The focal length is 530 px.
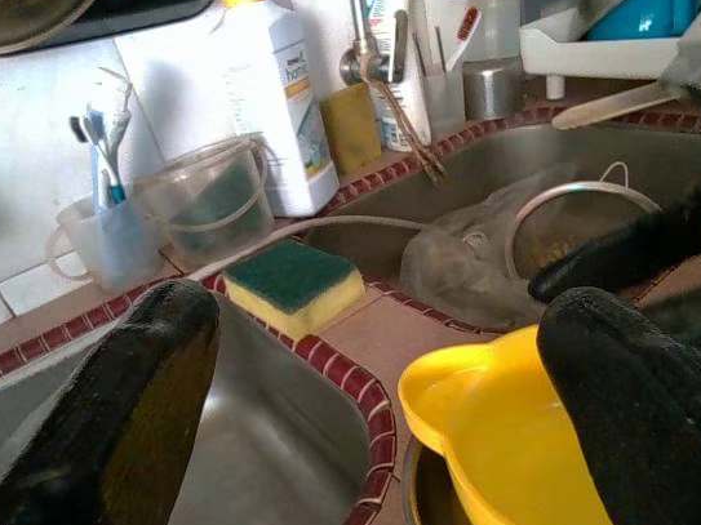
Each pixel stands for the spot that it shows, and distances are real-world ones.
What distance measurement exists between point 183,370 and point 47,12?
43.2 centimetres

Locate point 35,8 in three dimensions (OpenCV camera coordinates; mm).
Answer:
(-238, -192, 390)

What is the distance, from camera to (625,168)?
57.2 cm

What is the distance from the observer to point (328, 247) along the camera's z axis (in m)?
0.538

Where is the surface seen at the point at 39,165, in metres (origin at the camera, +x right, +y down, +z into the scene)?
(-0.278, -0.087, 0.460)

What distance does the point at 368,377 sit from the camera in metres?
0.311

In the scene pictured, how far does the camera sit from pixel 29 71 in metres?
0.438

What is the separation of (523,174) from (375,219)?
0.254 metres

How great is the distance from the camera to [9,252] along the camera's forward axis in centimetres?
46.3

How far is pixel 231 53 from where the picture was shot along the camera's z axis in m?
0.469

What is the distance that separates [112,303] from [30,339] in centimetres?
7.3

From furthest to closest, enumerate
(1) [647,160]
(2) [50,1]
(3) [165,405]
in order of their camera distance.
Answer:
(1) [647,160] > (2) [50,1] > (3) [165,405]

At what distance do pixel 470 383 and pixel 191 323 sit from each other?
0.159 meters

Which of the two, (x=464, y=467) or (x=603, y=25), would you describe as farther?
(x=603, y=25)

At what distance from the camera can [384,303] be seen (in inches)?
14.77

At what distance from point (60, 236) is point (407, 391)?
0.405 metres

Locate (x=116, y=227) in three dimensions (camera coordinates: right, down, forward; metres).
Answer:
(-0.205, -0.031, 0.453)

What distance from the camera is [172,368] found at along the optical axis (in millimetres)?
74

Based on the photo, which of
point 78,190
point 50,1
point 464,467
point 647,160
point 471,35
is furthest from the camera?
point 471,35

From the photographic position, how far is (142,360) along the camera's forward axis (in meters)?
0.069

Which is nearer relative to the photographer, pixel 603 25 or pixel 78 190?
pixel 78 190

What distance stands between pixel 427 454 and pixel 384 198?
1.330ft

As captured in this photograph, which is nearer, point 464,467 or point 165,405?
point 165,405
